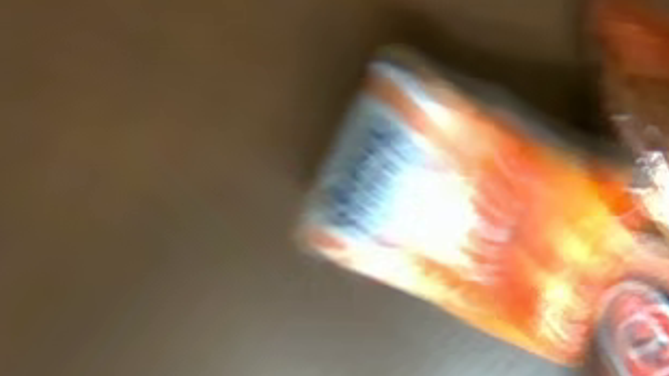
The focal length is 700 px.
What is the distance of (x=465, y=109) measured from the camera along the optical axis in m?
0.187

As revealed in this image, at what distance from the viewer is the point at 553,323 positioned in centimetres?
19.4

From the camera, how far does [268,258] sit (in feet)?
0.776

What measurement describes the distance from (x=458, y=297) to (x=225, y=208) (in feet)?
0.277

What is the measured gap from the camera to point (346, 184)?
0.636ft

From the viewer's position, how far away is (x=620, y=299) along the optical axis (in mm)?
197

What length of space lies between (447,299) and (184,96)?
0.343 feet

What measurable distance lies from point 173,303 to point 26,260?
0.050m

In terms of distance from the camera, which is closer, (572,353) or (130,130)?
(572,353)

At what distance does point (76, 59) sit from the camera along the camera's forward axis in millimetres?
232

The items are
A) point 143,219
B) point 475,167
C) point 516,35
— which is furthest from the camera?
point 143,219

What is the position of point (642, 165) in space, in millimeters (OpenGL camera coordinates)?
(89, 7, -195)

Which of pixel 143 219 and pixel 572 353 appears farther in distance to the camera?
pixel 143 219

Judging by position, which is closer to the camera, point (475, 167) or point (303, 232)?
point (475, 167)

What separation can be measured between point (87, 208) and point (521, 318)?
0.144 meters

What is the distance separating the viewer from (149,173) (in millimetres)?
235

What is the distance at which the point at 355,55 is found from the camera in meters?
0.223

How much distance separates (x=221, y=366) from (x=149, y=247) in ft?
0.155

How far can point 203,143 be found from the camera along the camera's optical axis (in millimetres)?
232

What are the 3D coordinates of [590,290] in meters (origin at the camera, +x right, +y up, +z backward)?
(0.074, -0.029, -0.194)

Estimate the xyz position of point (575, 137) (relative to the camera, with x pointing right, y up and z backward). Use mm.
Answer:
(74, 16, -209)

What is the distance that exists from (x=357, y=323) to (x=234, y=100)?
0.272 feet

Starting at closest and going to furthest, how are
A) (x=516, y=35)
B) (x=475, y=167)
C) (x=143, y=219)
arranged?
(x=475, y=167) < (x=516, y=35) < (x=143, y=219)
